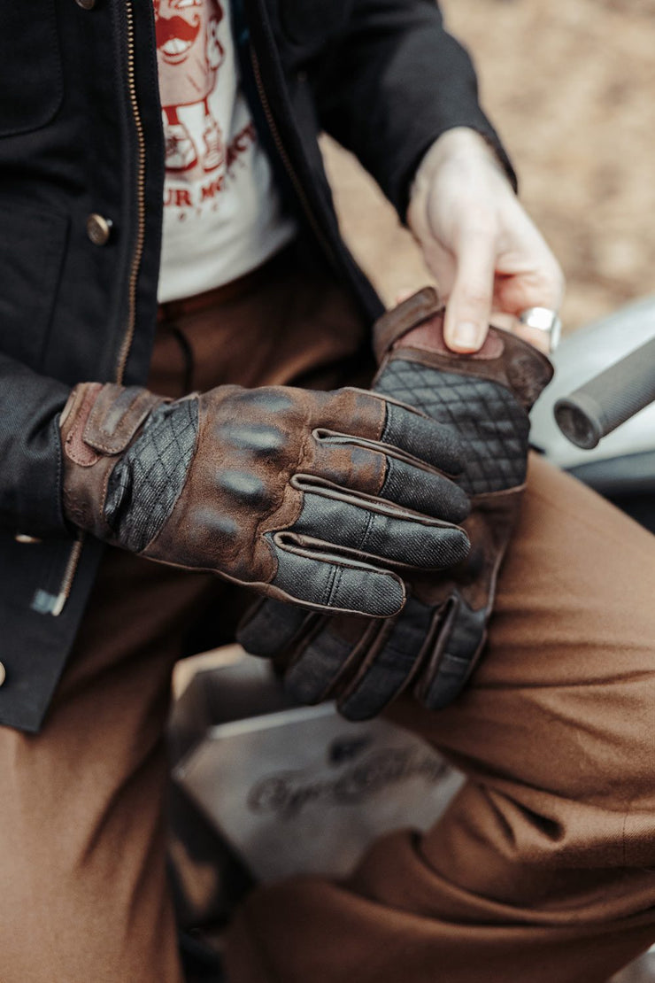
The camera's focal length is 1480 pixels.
nearer to lens (pixel column 87, row 357 / pixel column 417, row 26) ... Pixel column 87, row 357
the brown leather glove at column 489, row 527 distance from lens ... 35.1 inches
the glove cuff at column 97, row 445 z distance from camera ... 32.1 inches
lens-to-pixel column 589, row 782 distance ... 33.6 inches
pixel column 34, row 487 camera range ... 32.2 inches
